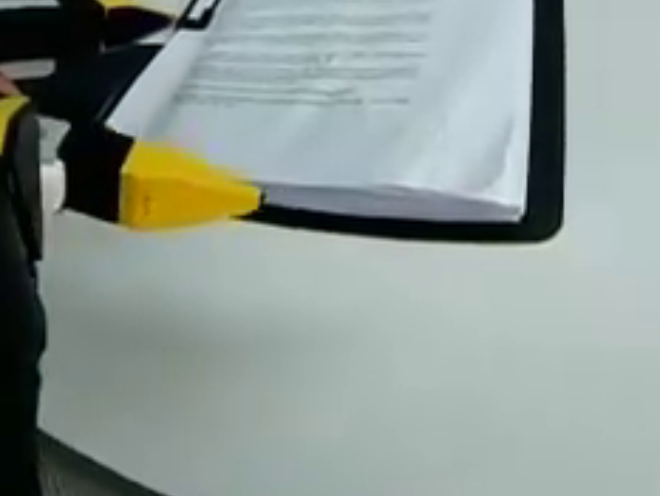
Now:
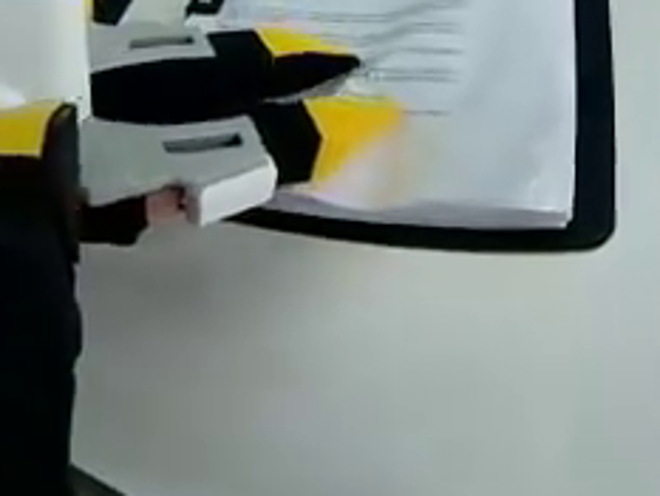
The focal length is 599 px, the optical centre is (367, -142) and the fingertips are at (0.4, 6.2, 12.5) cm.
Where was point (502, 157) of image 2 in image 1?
[461, 157]
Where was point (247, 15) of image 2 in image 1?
[231, 28]
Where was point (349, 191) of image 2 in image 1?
[316, 185]
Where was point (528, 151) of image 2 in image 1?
[486, 153]
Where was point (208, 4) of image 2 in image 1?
[196, 20]
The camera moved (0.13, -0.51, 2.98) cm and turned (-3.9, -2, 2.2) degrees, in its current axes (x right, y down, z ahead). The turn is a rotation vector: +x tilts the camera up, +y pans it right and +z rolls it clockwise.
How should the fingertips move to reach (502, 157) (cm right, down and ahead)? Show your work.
Same point in image 1: (461, 157)
Lens distortion: large, but it mostly cancels out here
Corrected for the turn = (461, 157) rotated by (3.9, 2, -2.2) degrees = (490, 105)
Parallax in y = 105 - 157 = -52 px
Pixels from centre = 105 - (-142) = 247 px
Depth = (focal length · move down - pixels from centre · move ahead) / parallax = (599 · (-0.51) - 247 · 2.98) / (-52) = (-305.49 - 736.06) / (-52) = -1041.55 / (-52) = 20.0 cm
Right of the camera ≈ 5.0 cm
Down from the camera ≈ 11.2 cm
Offset = (right, down, depth) - fingertips = (5.0, 11.2, 20.0) - (0.4, 6.2, 12.5) = (4.6, 5.0, 7.5) cm
Is that point where the fingertips would close? no
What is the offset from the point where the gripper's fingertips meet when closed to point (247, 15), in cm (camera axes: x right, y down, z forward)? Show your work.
Same point in image 1: (231, 28)
Lens distortion: too large to triangulate
Depth by eye ≈ 30.9 cm
Right of the camera ≈ -6.4 cm
Down from the camera ≈ 8.4 cm
Offset = (right, down, depth) - fingertips = (-6.4, 8.4, 30.9) - (0.4, 6.2, 12.5) = (-6.8, 2.2, 18.4) cm
Is that point where the fingertips would close? no
